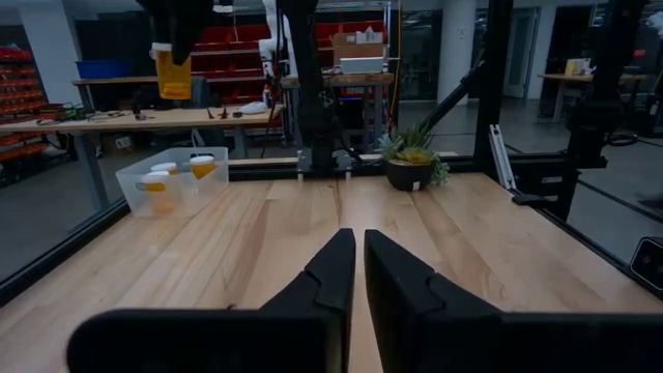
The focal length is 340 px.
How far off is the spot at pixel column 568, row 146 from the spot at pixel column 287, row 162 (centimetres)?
66.7 cm.
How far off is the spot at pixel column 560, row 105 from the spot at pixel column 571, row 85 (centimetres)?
24.0 cm.
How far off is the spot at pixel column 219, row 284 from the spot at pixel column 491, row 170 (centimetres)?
60.7 cm.
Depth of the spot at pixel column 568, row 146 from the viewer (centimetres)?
78.5 cm.
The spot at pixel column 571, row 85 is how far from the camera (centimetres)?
394.9 cm.
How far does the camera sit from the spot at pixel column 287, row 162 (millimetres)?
811 mm.
